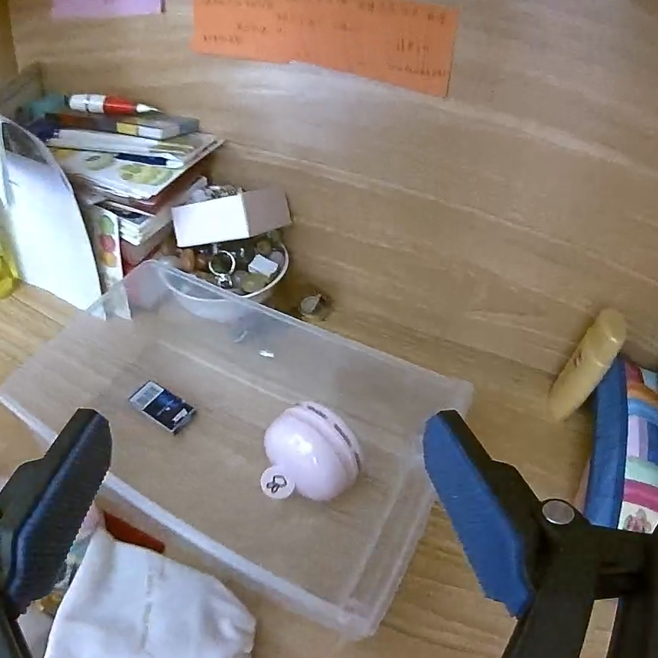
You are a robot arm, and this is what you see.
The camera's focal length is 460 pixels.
With focus locked on the white pouch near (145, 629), does the round pink HYNTOOR gadget sit in front of the focus or behind the focus?
A. in front of the focus
B. behind the focus
B. behind the focus
If the true camera distance of the white pouch were mistakenly recorded as the distance of the round pink HYNTOOR gadget, would the recorded value for the round pink HYNTOOR gadget be too high or too low?
A. too high
B. too low
B. too low
To get the round pink HYNTOOR gadget sliding away from the white pouch, which side of it do I hit, left or right, camera view?
A. right
B. left
B. left
From the camera's view, which way should the round pink HYNTOOR gadget be slid if it is meant to get closer to the white pouch sideways: right or left?
A. right
B. left
B. left
